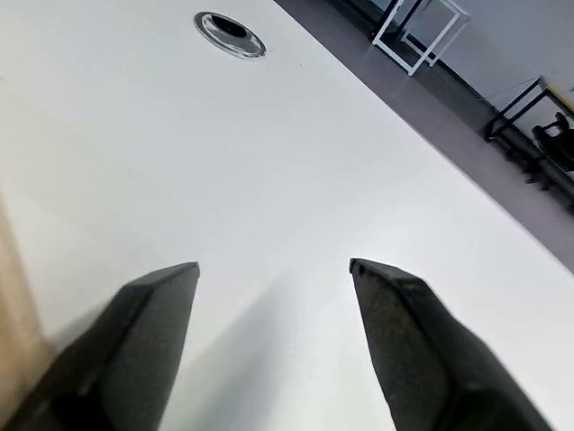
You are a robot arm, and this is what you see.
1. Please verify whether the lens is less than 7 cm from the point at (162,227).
no
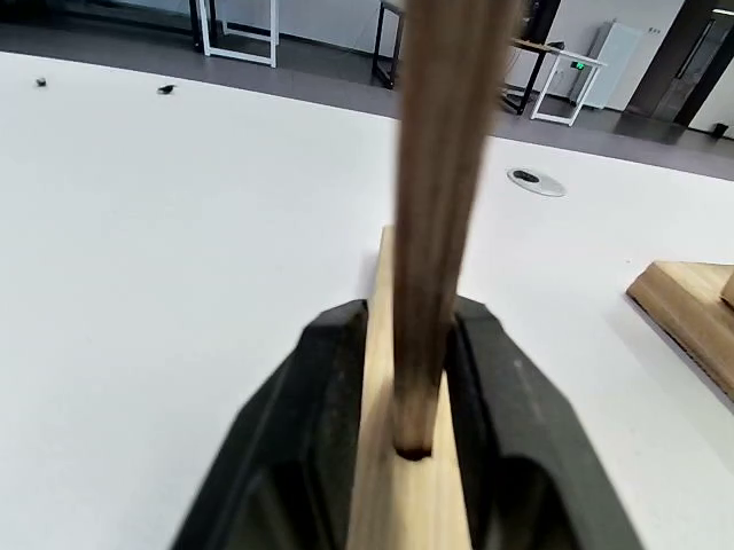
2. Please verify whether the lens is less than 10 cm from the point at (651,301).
no
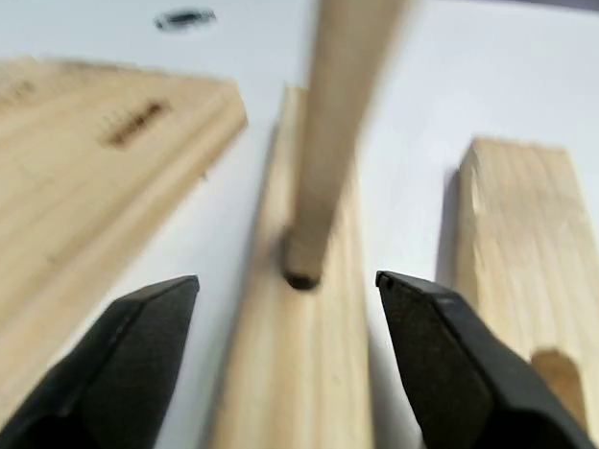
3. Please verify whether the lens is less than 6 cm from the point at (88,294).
no
